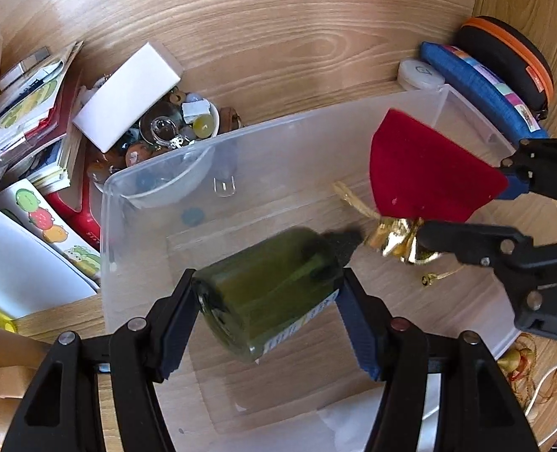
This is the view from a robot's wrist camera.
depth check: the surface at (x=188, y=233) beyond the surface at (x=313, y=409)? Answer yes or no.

yes

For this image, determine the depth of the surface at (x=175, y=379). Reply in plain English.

About 0.137 meters from the camera.

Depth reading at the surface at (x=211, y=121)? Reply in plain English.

Around 0.170 meters.

